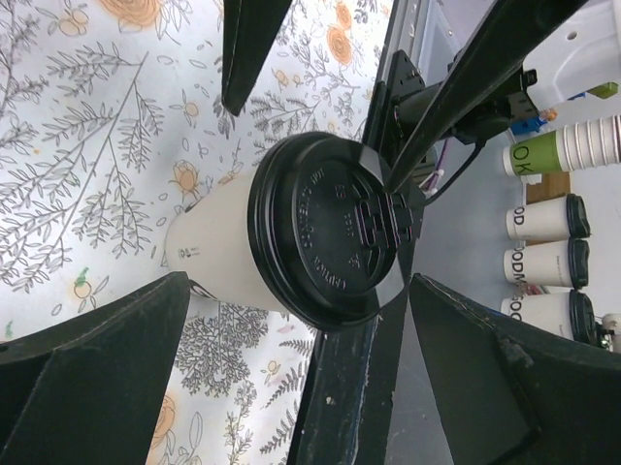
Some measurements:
Input: Depth of pixel column 539, row 347 from the viewer? In centimeters, please.
Output: 7.7 cm
Input: Which is nearer to us in this shot, pixel column 337, row 414 or pixel column 568, row 226?
Output: pixel column 337, row 414
Input: Work out whether pixel column 122, row 18 or pixel column 129, row 306 is the more distant one.
Output: pixel column 122, row 18
Input: Depth estimate for pixel column 450, row 246, please. In centimeters, please.
Output: 53.4 cm
Input: Pixel column 568, row 226 to pixel column 129, row 306, how far? In centimeters, please.
Output: 75.6 cm
Input: please estimate depth for pixel column 83, row 437
In centimeters, please.
Output: 8.0 cm
